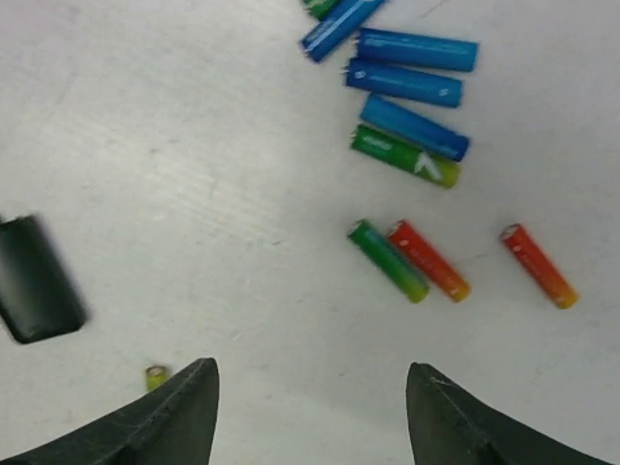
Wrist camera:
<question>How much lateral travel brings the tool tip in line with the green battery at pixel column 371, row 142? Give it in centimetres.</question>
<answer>2 to the right</answer>
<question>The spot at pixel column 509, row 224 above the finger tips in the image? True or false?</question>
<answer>true</answer>
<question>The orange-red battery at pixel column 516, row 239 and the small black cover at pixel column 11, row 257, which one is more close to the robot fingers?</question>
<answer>orange-red battery</answer>
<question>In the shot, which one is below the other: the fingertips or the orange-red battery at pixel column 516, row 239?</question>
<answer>the fingertips</answer>
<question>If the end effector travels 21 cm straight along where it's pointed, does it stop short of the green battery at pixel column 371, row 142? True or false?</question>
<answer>false</answer>
